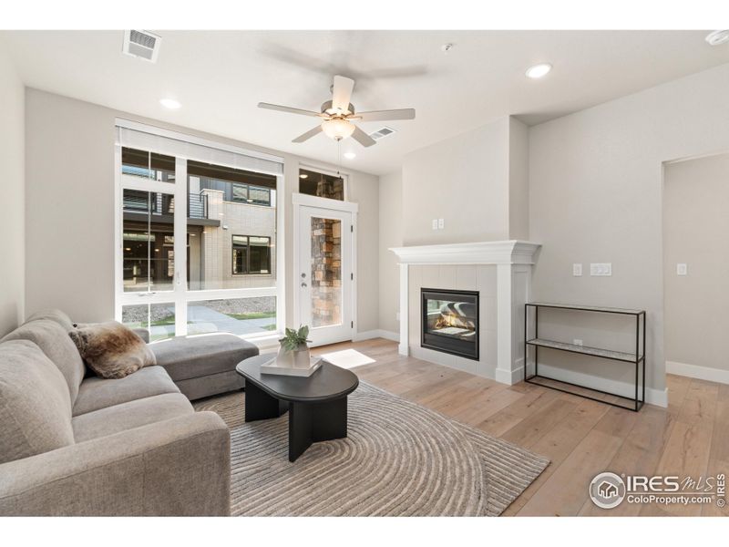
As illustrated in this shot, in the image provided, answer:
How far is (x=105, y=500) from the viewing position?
37.5 inches

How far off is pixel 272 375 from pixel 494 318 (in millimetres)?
2285

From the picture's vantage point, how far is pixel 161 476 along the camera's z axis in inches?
40.8

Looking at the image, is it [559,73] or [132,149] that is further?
[132,149]

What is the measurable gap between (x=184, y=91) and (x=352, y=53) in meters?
1.56

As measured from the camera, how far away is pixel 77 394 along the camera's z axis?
1.84 meters

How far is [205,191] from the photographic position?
379 cm

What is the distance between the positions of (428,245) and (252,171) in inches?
95.3

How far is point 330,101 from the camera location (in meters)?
2.45

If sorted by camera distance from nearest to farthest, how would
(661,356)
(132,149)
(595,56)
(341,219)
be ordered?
(595,56) → (661,356) → (132,149) → (341,219)

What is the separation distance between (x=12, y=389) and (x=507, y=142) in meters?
3.77

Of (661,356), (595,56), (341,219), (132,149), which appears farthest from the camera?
(341,219)

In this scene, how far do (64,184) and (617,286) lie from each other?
506 cm

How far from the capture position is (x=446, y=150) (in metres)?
3.80

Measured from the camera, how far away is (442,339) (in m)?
3.86

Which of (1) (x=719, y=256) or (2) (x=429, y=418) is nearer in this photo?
(2) (x=429, y=418)

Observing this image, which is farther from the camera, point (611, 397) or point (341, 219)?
point (341, 219)

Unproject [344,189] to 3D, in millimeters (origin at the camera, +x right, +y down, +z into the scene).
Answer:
(-306, -1318, 5051)

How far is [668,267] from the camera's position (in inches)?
135

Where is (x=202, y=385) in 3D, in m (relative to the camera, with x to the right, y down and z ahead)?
(-1.35, 0.93, 2.70)

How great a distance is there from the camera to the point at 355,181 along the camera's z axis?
5125mm

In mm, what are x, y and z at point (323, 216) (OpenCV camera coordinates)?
(-597, -839, 4758)

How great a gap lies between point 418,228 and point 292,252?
1.73 m
